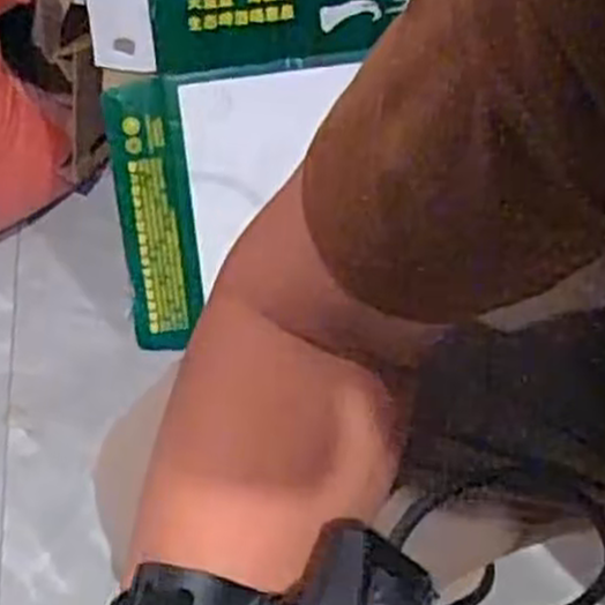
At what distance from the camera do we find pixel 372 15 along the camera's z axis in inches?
32.68

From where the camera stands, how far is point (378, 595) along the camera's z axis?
10.48 inches

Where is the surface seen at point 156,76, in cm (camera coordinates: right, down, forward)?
(-13.4, -20.8, 82.3)

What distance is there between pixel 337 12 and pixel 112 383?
0.412 meters

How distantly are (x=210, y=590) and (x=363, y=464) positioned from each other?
0.068m

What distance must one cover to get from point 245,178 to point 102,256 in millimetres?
191

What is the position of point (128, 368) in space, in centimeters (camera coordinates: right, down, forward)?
(-17.3, 6.5, 90.2)

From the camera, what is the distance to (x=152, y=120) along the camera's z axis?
2.749 feet

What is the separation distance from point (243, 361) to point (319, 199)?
0.197ft

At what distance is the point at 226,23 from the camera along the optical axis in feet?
2.651

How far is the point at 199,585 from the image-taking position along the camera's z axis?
279 millimetres

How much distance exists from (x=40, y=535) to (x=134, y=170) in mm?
344

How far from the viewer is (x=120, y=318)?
92.1cm

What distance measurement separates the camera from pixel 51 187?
3.039 ft

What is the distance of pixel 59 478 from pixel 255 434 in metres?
0.595

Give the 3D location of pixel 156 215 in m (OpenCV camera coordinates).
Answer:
(-0.140, -0.084, 0.864)

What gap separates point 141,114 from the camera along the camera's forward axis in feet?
2.738

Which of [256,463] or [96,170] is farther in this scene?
[96,170]

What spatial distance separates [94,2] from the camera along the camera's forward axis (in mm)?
774
